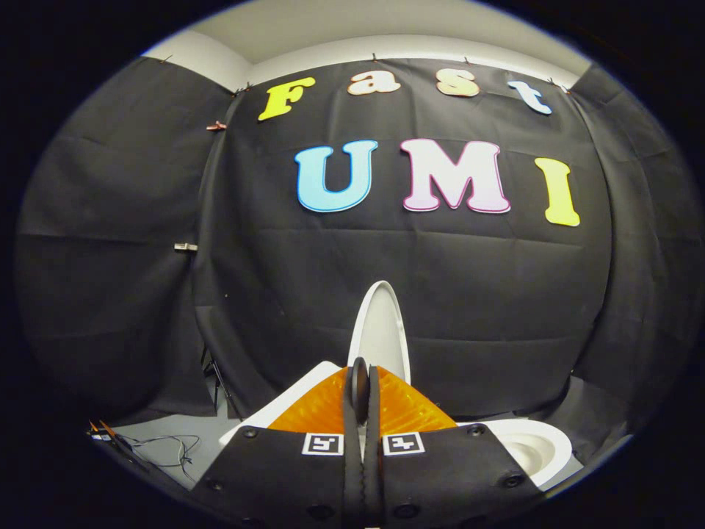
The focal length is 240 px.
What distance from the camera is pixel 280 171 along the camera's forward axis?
845mm

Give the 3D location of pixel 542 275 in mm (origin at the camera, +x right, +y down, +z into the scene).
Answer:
(579, 33, 572)

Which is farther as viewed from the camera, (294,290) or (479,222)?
(294,290)

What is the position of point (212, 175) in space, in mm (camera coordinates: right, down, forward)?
(-678, -498, 949)

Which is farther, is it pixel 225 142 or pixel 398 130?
pixel 225 142

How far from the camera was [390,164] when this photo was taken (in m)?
0.727

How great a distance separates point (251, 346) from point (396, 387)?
2.989 ft

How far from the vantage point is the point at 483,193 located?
637 mm

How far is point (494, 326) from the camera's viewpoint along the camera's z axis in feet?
1.982

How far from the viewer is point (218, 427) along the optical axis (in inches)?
27.72

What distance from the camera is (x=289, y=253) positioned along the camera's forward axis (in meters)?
0.804

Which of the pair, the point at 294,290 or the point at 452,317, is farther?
the point at 294,290

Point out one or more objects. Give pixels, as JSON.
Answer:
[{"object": "toilet bowl", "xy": [532, 445]}]

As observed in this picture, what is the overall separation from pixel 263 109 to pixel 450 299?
1317 mm

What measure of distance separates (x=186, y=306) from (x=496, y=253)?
1197 millimetres

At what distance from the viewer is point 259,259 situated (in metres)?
0.844

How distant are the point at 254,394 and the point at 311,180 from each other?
1024 mm

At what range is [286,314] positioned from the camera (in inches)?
31.64
